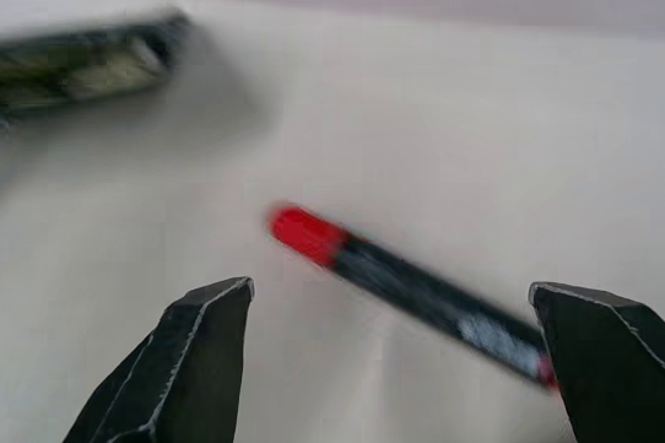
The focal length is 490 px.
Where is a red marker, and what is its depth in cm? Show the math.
Position in the image: (374, 269)
Opposite edges: (406, 312), (427, 272)
Apparent size = √((427 - 406)² + (312 - 272)²) = 45 px
True size ≈ 1.7 cm
Depth = focal length · true size / apparent size = 490 · 1.7 / 45 = 18.5 cm
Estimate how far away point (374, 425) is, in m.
0.171
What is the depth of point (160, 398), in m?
0.060
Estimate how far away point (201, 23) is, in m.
0.297
